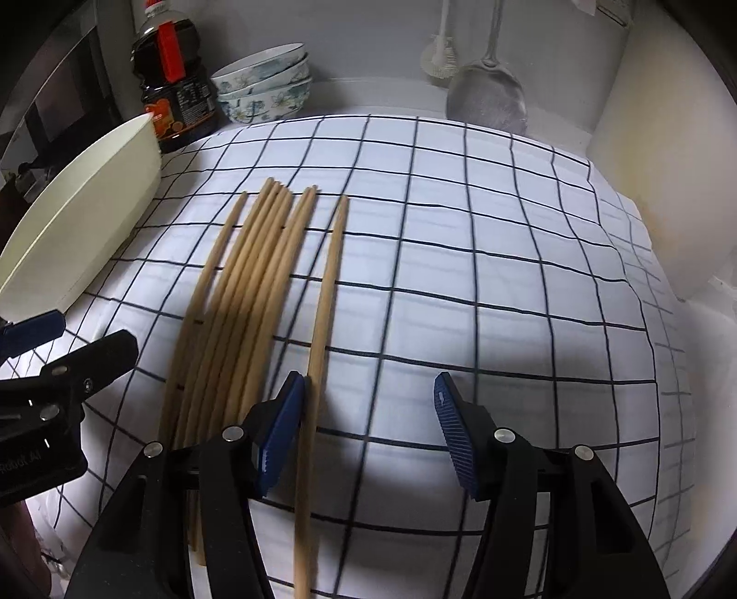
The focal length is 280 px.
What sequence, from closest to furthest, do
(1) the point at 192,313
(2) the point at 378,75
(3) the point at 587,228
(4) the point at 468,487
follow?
(4) the point at 468,487
(1) the point at 192,313
(3) the point at 587,228
(2) the point at 378,75

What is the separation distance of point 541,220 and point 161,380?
0.279 meters

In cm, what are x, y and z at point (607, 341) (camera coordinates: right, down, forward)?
(14.8, 1.7, 13.1)

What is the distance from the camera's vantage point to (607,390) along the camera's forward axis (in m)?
0.116

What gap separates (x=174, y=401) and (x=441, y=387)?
131 mm

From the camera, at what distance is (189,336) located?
5.32 inches

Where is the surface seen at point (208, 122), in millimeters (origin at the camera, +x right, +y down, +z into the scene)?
(-224, -264, 277)

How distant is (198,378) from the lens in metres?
0.120

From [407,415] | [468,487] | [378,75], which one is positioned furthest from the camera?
[378,75]

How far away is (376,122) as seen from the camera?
8.86 inches

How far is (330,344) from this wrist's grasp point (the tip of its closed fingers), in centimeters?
3.0

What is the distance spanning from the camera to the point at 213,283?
154mm

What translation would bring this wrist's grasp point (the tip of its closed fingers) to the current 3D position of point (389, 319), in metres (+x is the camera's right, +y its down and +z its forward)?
(0.008, -0.034, 0.013)

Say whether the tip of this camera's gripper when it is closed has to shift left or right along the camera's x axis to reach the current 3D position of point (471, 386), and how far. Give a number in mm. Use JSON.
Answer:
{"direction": "right", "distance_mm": 46}

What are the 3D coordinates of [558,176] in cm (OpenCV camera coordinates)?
(18.2, -13.3, 20.6)

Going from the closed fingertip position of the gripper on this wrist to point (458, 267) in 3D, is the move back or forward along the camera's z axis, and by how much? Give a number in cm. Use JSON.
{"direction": "forward", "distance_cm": 3.0}

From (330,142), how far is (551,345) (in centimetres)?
23.7

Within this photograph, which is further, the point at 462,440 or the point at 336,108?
the point at 336,108

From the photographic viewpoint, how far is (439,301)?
0.484 ft

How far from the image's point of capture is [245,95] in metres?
0.211

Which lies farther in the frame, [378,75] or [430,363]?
[378,75]

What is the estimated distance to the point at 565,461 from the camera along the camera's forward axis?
2.45 inches

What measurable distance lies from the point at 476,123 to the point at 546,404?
266 millimetres

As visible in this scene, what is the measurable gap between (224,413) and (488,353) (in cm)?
13.1

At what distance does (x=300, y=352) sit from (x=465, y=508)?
0.105 metres

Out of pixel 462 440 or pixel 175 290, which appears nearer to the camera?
pixel 462 440

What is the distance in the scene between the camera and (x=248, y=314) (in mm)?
140
